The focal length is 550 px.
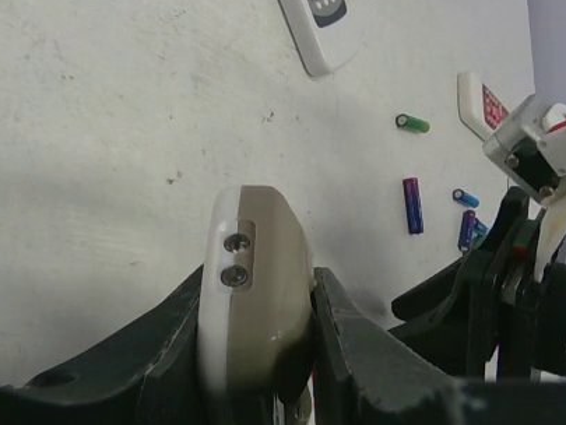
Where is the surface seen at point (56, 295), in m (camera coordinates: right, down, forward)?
(-0.079, 0.029, 0.191)

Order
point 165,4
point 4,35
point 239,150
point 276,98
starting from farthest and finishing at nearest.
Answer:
point 276,98 → point 239,150 → point 165,4 → point 4,35

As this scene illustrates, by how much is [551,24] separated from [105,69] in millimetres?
847

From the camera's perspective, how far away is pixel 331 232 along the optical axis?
0.335m

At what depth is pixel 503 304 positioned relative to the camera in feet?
0.824

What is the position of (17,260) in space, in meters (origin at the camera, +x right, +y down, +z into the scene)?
(-0.088, 0.016, 0.181)

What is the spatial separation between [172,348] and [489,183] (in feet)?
1.853

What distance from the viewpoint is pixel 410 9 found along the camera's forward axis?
1.554 feet

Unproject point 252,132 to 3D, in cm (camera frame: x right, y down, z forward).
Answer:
(-1.6, -4.2, 28.5)

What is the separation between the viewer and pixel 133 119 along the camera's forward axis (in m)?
0.225

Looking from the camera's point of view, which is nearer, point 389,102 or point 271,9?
point 271,9

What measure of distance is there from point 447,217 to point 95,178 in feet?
1.167

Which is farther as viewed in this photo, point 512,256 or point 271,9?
point 271,9

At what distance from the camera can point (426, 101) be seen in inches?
18.87

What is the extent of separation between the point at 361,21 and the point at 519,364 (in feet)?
0.849

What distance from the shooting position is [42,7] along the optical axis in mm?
198

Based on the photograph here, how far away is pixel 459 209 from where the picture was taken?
51.3 centimetres

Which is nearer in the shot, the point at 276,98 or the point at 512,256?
the point at 512,256

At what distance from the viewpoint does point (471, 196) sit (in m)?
0.522

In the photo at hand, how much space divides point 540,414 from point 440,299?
322 mm

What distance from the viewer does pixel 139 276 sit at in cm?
22.0

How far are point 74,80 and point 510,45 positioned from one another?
68.0cm

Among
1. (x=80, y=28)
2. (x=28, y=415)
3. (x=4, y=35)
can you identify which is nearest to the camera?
(x=28, y=415)
